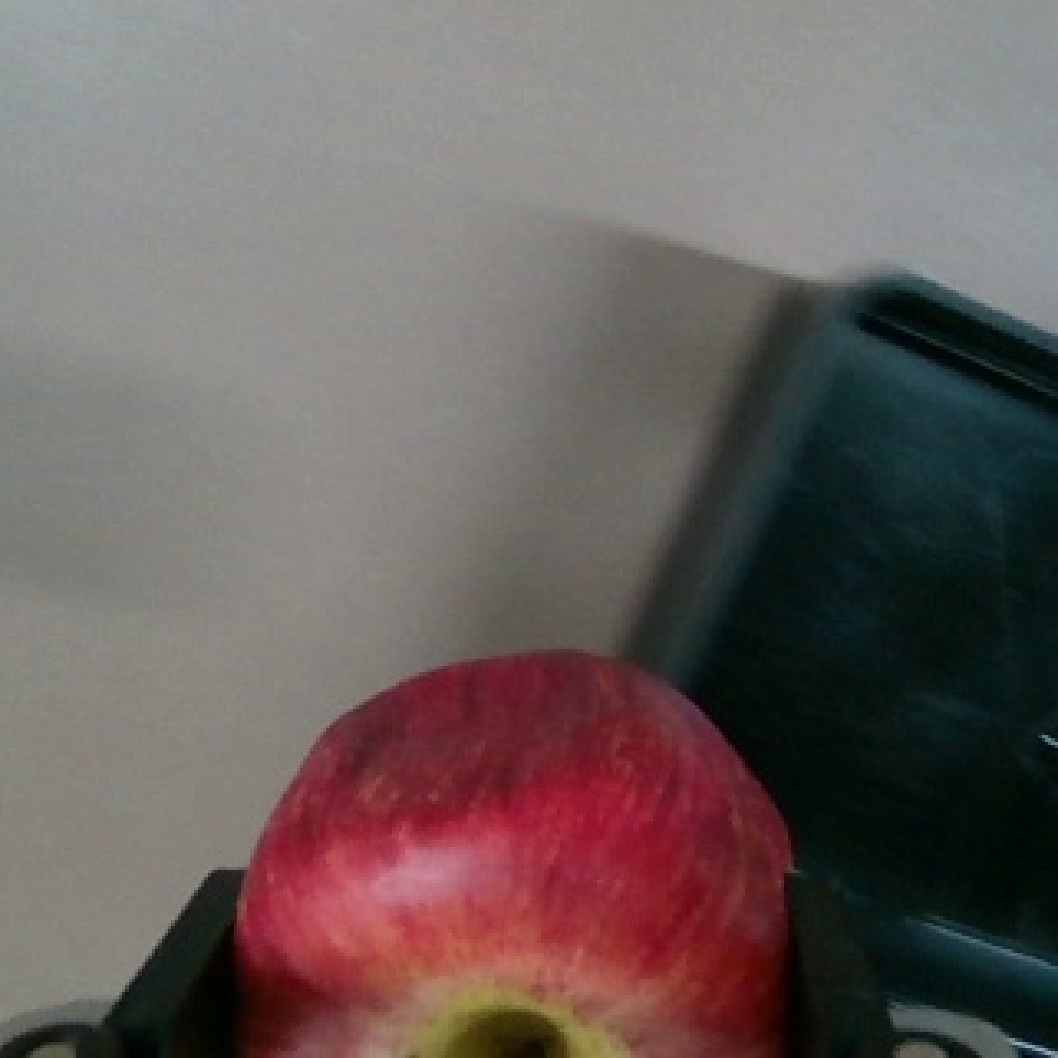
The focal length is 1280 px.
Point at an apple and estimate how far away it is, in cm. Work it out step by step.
Location: (512, 940)
Edges: (238, 959), (786, 959)
Apparent size = 786 - 238 = 548 px
Actual size ≈ 6.1 cm
Depth = focal length * actual size / apparent size = 1280 * 6.1 / 548 = 14.2 cm
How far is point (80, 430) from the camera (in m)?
0.39
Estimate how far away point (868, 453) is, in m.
0.40
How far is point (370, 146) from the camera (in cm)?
37.1
